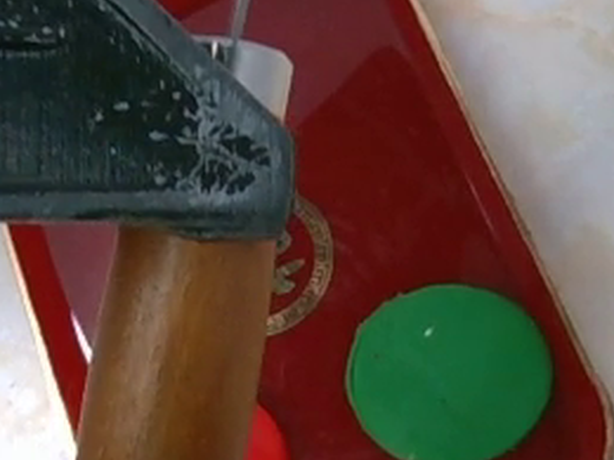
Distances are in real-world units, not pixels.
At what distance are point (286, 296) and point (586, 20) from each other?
0.446 feet

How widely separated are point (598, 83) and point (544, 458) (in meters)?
0.126

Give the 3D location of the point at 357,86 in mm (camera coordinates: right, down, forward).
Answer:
(17, -50, 381)

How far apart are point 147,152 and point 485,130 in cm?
24.9

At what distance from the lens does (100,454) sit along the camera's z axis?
142 mm

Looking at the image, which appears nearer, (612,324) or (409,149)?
(612,324)

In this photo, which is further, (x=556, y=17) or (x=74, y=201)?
(x=556, y=17)

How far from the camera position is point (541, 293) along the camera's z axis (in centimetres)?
33.1

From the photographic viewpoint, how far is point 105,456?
0.141 metres

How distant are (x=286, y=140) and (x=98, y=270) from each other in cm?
26.0

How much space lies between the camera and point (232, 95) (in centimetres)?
13.2

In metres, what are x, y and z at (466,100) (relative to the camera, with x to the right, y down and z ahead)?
(0.053, -0.043, 0.369)

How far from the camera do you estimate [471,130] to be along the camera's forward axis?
347 mm

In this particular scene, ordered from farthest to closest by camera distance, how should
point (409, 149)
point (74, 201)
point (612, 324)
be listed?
point (409, 149), point (612, 324), point (74, 201)

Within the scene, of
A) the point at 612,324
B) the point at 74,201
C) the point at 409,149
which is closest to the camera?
the point at 74,201

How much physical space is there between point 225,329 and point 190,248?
0.48 inches

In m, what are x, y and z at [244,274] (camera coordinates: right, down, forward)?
(-0.009, 0.006, 0.142)

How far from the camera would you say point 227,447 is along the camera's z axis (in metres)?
0.144

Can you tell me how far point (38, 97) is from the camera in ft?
0.413

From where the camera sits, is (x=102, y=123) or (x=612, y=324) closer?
(x=102, y=123)

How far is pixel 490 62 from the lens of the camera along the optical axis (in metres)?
0.372

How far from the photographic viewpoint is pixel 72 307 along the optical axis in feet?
1.244
